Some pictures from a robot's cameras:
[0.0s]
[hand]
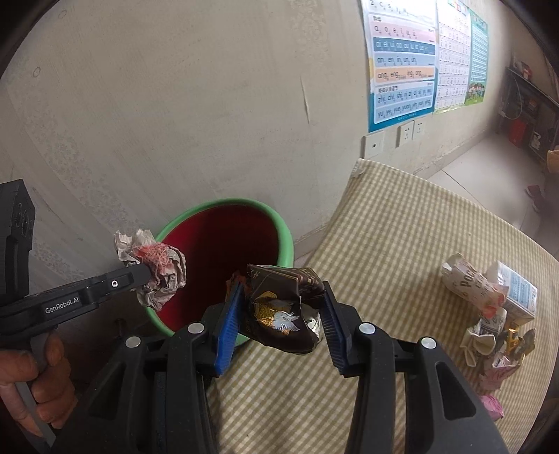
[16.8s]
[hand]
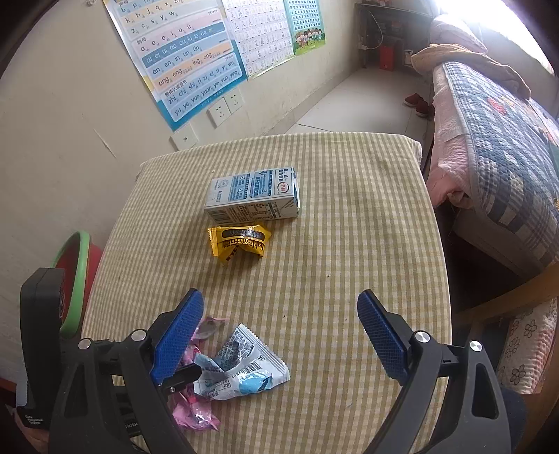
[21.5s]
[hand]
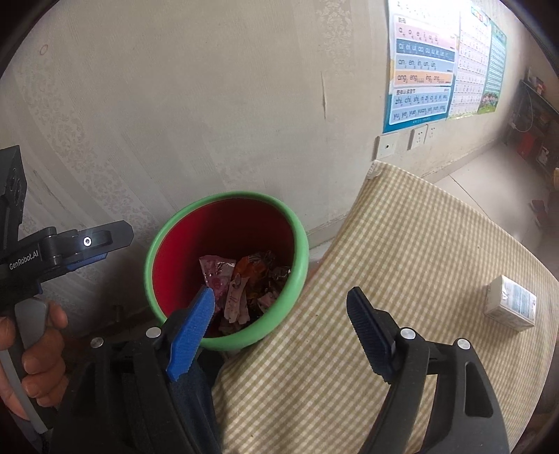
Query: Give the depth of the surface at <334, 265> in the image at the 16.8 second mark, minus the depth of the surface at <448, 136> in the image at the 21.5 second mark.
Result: -0.420m
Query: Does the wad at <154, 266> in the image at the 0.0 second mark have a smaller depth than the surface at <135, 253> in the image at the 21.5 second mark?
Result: Yes
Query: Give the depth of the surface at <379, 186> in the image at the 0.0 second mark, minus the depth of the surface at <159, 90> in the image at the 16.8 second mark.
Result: -0.124m
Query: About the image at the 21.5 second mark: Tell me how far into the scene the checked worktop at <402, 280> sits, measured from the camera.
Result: 0.244m
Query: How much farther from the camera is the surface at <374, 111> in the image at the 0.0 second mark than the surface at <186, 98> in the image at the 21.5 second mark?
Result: 0.208m
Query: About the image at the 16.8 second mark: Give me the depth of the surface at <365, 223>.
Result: 0.237m
